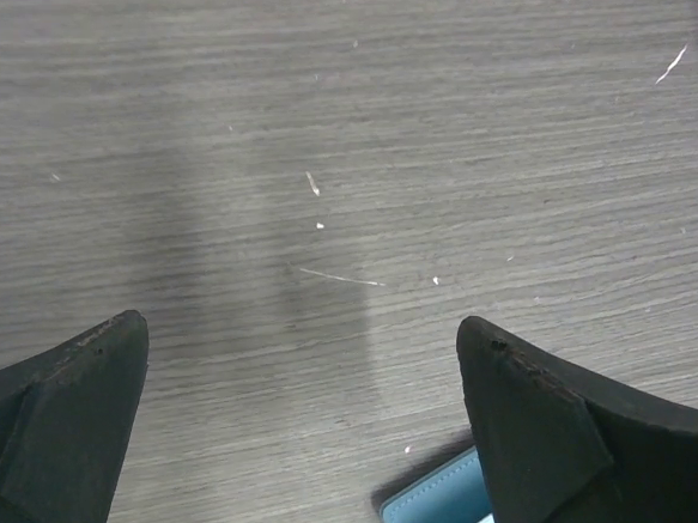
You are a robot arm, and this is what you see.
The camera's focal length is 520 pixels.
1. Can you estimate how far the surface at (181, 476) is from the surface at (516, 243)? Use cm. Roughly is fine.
Approximately 17 centimetres
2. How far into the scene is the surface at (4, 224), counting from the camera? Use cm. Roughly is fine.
Approximately 19 centimetres
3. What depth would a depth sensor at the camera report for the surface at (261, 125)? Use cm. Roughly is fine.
Approximately 21 centimetres
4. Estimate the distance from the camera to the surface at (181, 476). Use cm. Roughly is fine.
Approximately 20 centimetres
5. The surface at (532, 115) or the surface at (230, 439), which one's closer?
The surface at (230, 439)
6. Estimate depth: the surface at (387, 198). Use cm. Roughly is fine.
Approximately 22 centimetres
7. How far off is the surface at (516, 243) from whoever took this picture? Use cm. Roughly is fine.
Approximately 24 centimetres
